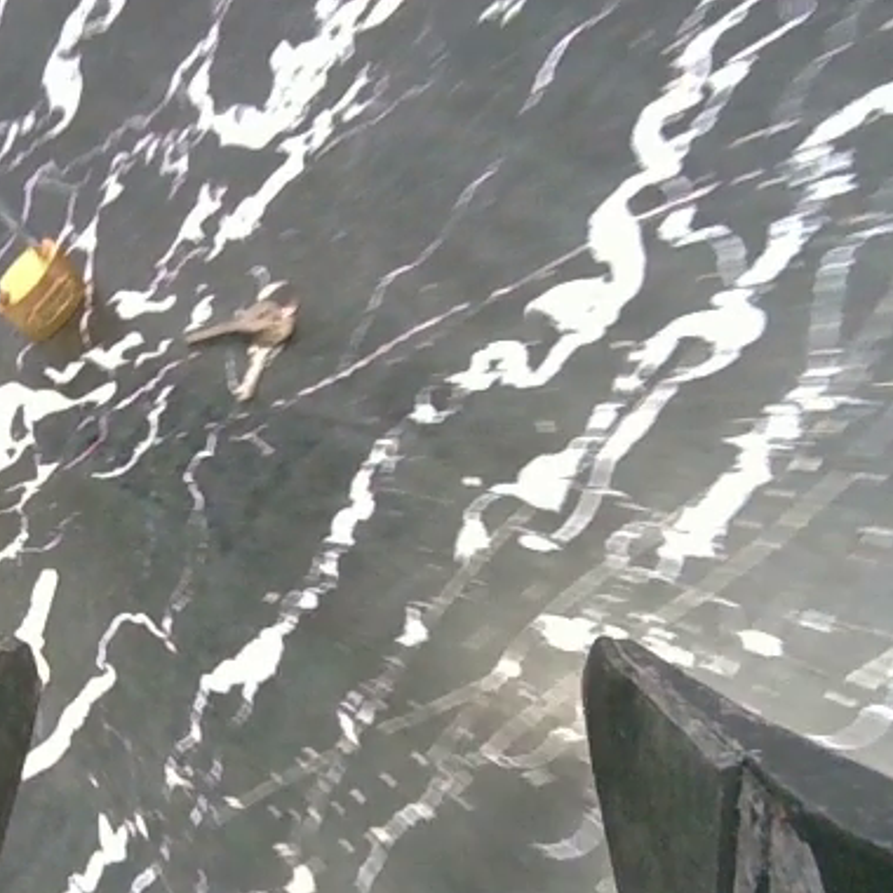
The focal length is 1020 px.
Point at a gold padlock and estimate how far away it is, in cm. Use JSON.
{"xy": [43, 292], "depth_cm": 34.8}
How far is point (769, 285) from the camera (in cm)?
32.5
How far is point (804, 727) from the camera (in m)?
0.291
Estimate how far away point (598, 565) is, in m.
0.313
